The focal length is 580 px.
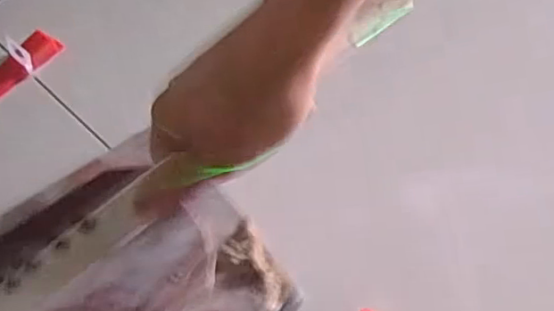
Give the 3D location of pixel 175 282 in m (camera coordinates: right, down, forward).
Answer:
(-0.058, 0.072, 0.327)

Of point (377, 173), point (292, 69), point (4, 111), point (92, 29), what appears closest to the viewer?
point (292, 69)

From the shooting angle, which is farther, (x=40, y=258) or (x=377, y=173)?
(x=377, y=173)

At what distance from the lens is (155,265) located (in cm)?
33.0

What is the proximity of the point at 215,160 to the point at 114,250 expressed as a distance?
79 millimetres

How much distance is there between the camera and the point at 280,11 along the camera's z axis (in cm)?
30.9

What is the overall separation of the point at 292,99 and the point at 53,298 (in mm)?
168

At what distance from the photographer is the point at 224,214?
1.205 feet

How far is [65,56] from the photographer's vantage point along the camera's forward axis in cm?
49.8

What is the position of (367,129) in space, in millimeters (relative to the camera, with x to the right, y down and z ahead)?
(101, -29, 649)

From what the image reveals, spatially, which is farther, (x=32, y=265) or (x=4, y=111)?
(x=4, y=111)

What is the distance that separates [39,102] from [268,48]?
0.821 ft

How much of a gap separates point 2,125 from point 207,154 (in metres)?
0.239

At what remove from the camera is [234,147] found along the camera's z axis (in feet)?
1.012

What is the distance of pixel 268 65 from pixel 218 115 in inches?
1.52

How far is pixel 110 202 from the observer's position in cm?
32.6

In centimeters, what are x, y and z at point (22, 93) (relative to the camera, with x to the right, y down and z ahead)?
(-20.9, -5.1, 47.4)

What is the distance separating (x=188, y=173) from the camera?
0.307 metres

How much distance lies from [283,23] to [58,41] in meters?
0.277

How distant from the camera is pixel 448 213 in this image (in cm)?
63.4

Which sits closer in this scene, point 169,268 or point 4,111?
point 169,268

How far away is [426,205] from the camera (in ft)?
2.087

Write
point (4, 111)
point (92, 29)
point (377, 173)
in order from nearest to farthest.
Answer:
point (4, 111), point (92, 29), point (377, 173)
